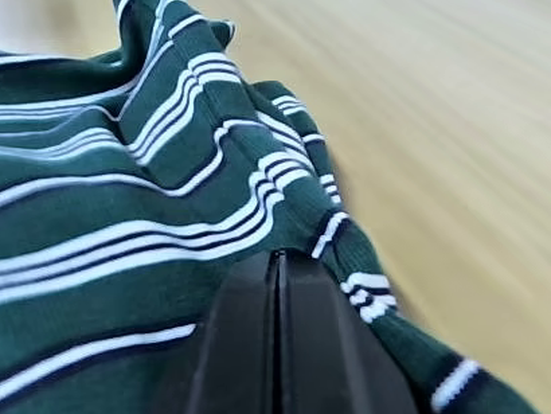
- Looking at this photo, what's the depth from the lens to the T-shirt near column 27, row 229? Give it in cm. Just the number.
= 11.8
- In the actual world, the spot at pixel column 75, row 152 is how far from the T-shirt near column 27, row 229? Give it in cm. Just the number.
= 3.3
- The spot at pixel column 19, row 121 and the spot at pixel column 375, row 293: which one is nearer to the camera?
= spot at pixel column 375, row 293
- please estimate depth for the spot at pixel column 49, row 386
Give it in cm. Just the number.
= 9.4
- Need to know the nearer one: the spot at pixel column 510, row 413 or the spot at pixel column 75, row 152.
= spot at pixel column 510, row 413
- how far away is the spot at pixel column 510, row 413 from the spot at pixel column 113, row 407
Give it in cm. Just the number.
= 8.2
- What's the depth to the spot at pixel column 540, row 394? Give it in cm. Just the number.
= 9.0
